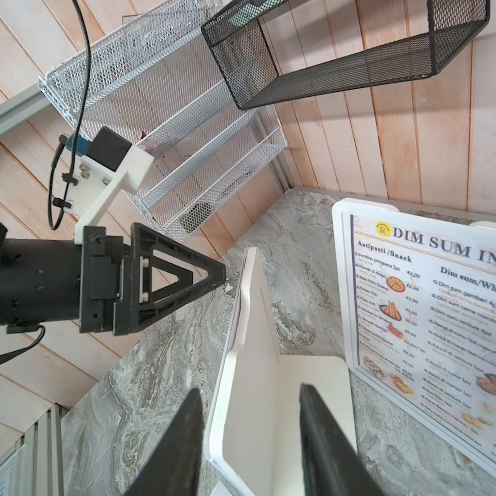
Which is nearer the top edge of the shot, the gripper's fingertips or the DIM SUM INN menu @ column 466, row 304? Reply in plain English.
The DIM SUM INN menu @ column 466, row 304 is nearer the top of the shot than the gripper's fingertips.

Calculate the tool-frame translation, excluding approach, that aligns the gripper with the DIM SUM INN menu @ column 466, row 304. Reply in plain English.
You'd move 0.152 m right and 0.037 m down.

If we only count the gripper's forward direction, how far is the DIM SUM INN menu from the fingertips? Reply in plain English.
Approx. 0.099 m.

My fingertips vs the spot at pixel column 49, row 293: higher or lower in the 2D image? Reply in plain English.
The fingertips are lower in the 2D image.

